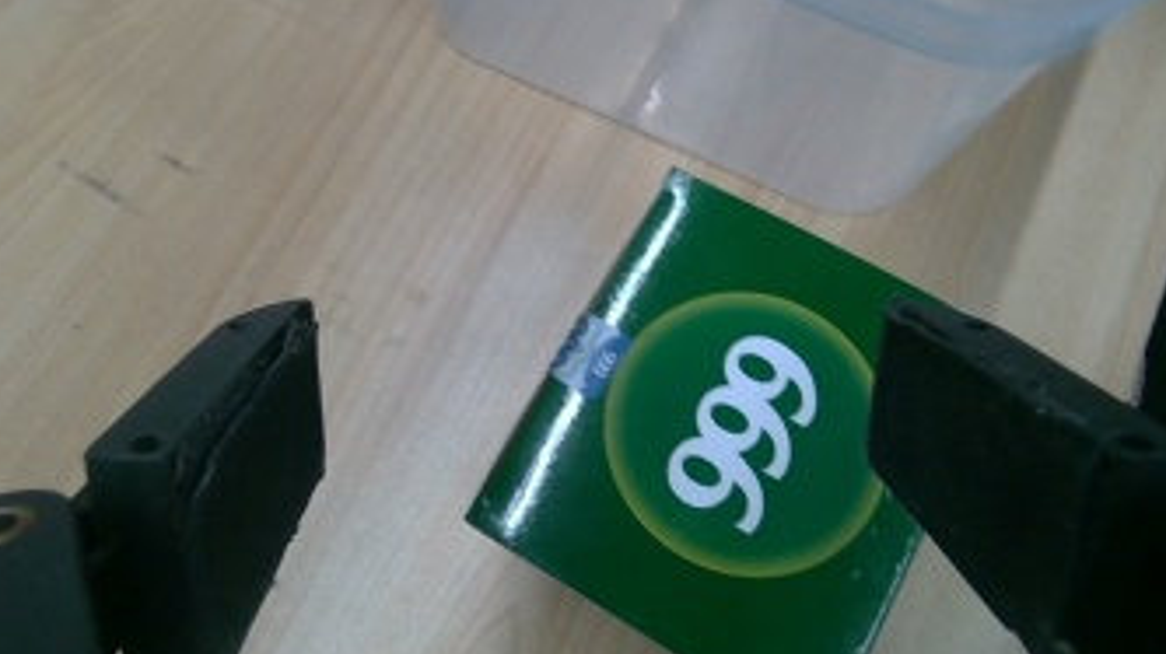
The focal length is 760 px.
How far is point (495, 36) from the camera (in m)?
0.243
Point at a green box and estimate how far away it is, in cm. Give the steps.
Pixel: (684, 491)
Endpoints: (641, 632), (858, 261)
Size in pixels = √((858 − 641)² + (632 − 261)²) = 430 px
Physical size ≈ 8.5 cm
Distance from the camera = focal length × physical size ÷ size in pixels = 760 × 8.5 ÷ 430 = 15.0 cm
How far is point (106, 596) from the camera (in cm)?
6.6
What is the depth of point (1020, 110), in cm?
24.2
